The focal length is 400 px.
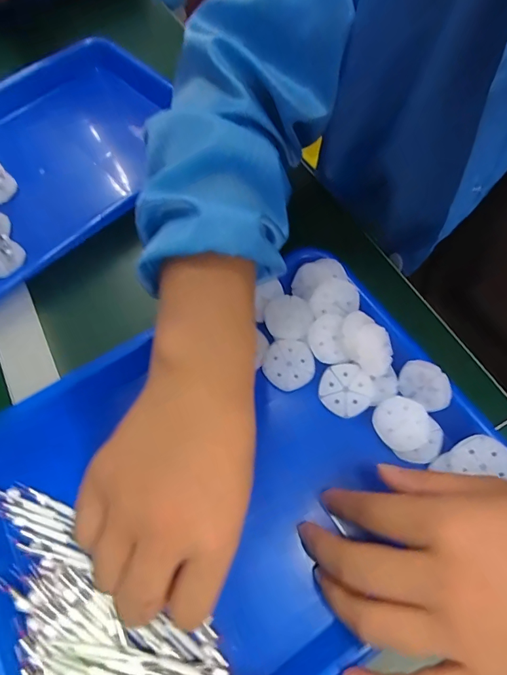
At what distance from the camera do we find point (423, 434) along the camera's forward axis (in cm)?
28.1

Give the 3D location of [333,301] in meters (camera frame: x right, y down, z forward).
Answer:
(0.063, -0.028, 0.314)

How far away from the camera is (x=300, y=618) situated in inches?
9.96

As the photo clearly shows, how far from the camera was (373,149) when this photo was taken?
29.6 centimetres

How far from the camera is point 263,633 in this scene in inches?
9.83

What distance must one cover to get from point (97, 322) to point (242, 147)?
8.98 inches

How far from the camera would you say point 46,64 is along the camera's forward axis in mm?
457

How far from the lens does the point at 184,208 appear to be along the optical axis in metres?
0.244

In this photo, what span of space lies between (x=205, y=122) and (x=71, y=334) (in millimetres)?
235

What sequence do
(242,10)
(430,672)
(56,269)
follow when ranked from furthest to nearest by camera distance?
(56,269), (242,10), (430,672)

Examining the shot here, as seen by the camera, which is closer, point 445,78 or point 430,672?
point 430,672

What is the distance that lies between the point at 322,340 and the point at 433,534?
0.487 feet

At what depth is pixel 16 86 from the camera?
0.447 m

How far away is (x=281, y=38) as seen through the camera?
0.246m

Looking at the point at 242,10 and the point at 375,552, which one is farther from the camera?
the point at 242,10

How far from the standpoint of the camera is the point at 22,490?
282mm

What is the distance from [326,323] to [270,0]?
0.682 feet

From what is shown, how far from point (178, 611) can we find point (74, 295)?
280 millimetres

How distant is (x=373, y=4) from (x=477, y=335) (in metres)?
0.237

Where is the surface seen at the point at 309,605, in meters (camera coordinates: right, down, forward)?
(0.036, 0.172, 0.257)

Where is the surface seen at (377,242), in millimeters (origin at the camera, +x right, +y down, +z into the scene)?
(115, -88, 372)

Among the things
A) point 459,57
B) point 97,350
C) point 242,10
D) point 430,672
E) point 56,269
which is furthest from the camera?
point 97,350

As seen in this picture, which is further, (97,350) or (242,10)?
(97,350)
